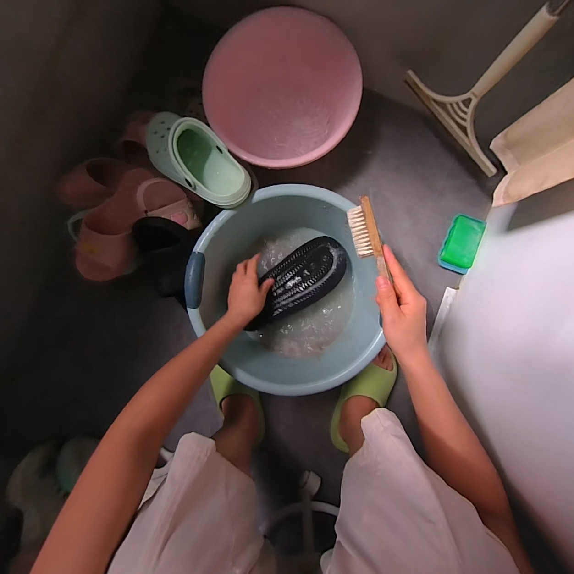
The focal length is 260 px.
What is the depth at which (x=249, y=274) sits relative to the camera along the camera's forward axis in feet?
1.723

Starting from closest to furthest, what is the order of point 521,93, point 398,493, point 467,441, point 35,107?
1. point 398,493
2. point 467,441
3. point 521,93
4. point 35,107

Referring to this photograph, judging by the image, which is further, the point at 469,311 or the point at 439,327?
the point at 439,327

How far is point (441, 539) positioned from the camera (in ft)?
0.648

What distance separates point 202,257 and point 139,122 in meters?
0.378

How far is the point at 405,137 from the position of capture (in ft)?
2.001

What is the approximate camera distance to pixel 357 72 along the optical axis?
504 mm

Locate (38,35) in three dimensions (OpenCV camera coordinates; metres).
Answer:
(-0.455, -0.462, 0.485)

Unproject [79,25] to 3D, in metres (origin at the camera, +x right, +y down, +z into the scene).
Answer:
(-0.413, -0.519, 0.526)

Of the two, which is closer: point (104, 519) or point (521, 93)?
point (104, 519)

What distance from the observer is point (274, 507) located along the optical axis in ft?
1.960

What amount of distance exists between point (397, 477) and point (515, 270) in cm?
39.6

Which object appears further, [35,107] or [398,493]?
[35,107]

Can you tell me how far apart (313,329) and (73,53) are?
0.757m

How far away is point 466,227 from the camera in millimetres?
574

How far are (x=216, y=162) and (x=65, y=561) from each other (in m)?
0.531

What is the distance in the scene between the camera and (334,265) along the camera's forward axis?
1.837 ft

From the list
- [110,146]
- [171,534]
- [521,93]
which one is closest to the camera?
[171,534]

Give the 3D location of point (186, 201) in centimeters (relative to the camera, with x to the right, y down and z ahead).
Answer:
(-20.4, -17.3, 53.8)

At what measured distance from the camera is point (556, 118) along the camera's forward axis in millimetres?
338

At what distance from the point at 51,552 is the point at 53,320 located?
0.688m

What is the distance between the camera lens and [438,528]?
0.205m

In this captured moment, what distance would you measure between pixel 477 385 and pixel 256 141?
64.2 cm
